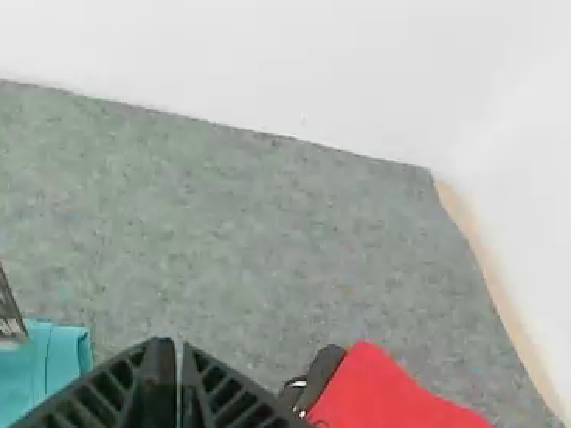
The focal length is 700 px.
<question>Note to self: check how much farther the spot at pixel x=519, y=270 is from the camera than the spot at pixel x=245, y=362.</question>
<answer>19.1 cm</answer>
<question>Quick one: the spot at pixel x=371, y=369 nearer the lens than the spot at pixel x=550, y=368? Yes or no?</question>
<answer>Yes</answer>
<question>Estimate how far from the lens the spot at pixel x=273, y=81 is.</question>
<answer>63.4 cm</answer>
<question>Estimate how far from the lens the spot at pixel x=55, y=17 is.</question>
<answer>53.9 cm</answer>
<question>From the camera, how far is the spot at pixel x=370, y=162?</question>
<answer>72.8 cm</answer>
<question>How far is the spot at pixel x=273, y=81 located from the spot at pixel x=55, y=17?</question>
<answer>19.6 cm</answer>
